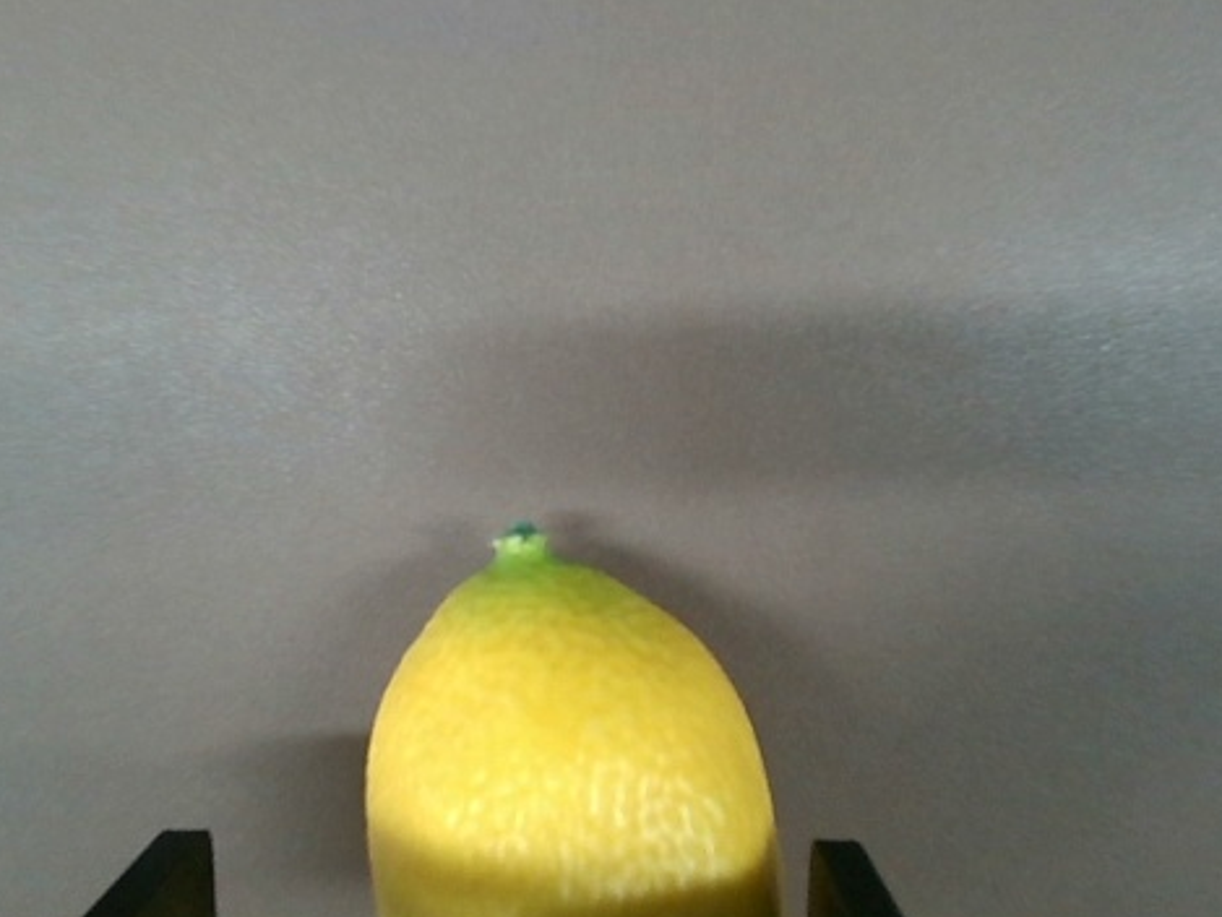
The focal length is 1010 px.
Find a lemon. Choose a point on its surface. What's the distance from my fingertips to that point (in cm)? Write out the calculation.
Where the fingertips would meet: at (512, 887), depth: about 16.4 cm
Lemon: at (571, 821), depth: about 12.8 cm
Ahead = object depth - fingertip depth = 12.8 - 16.4 = -3.6 cm
Right of the fingertips: about 1.0 cm
Down from the fingertips: about -2.2 cm
Distance = sqrt(ahead^2 + right^2 + down^2) = sqrt((-3.6)^2 + 1.0^2 + (-2.2)^2) = 4.3 cm
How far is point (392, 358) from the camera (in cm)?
17.8
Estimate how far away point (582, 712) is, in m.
0.134
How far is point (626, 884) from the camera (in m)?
0.128
